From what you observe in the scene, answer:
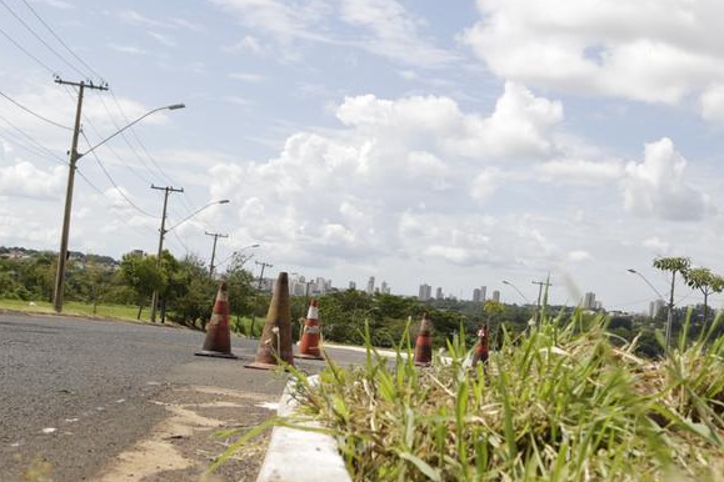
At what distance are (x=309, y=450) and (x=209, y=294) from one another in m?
68.2

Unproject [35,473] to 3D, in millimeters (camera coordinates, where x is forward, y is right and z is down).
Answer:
(2124, -782, 561)

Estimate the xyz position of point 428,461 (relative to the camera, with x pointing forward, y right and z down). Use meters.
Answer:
(2.40, 0.18, 0.60)

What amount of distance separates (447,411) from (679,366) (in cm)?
78

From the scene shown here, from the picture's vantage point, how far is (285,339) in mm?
9891

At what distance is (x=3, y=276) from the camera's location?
224ft

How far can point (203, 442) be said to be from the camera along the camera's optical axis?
472cm

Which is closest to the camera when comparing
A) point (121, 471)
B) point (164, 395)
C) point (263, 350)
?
point (121, 471)

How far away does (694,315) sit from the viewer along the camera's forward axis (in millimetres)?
3254

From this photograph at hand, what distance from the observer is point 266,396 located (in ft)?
22.7

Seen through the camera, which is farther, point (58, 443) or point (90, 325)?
point (90, 325)

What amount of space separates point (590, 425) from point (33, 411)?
370 centimetres

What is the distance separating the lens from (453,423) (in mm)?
2586

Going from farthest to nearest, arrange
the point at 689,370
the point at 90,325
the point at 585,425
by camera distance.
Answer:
the point at 90,325
the point at 689,370
the point at 585,425

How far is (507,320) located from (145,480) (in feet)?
5.32

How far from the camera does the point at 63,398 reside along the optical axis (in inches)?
222

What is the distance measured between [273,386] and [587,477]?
5.84 metres

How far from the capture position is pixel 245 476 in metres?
3.96

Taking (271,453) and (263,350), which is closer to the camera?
(271,453)

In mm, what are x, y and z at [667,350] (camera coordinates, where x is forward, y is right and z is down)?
(2852, 979, 354)

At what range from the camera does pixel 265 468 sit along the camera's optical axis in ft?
7.80

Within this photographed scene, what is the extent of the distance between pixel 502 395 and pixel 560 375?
0.34 metres

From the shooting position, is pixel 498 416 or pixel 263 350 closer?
pixel 498 416
